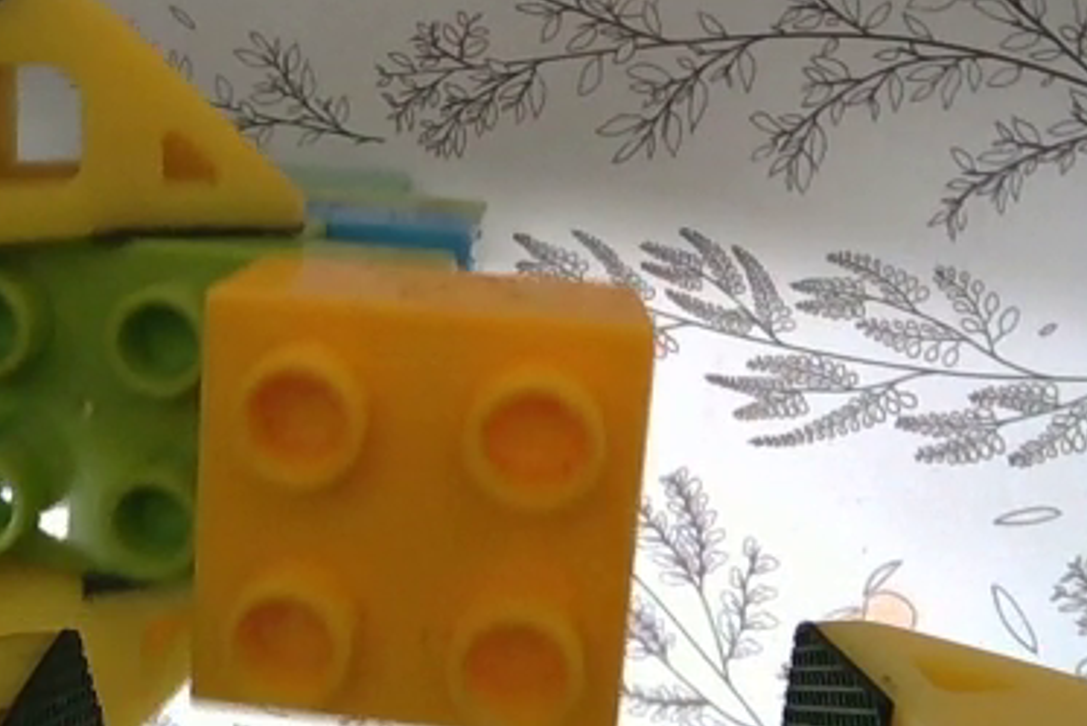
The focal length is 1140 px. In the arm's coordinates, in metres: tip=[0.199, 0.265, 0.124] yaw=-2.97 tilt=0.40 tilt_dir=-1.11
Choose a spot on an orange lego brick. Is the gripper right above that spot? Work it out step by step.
Orange lego brick: at (424, 438)
Spot straight below the gripper: (442, 680)
Gap right in the image ≈ 0.000 m
Gap up in the image ≈ 0.023 m
Image right, in the arm's axes = (cos(yaw), sin(yaw)) = (cos(-2.97), sin(-2.97)) = (-0.985, -0.171)
Image up, in the arm's axes = (-sin(yaw), cos(yaw)) = (0.171, -0.985)
Move = gap right × image right + gap up × image up = 0.000 × (-0.985, -0.171) + 0.023 × (0.171, -0.985) = (0.004, -0.023) m
Goal = tip + move = (0.199, 0.265) + (0.004, -0.023) = (0.203, 0.242) m
Distance to move = √(0.004² + (-0.023)²) = 0.023 m
Lined up (within 0.02 m)? 0.023 ≥ 0.02, so no
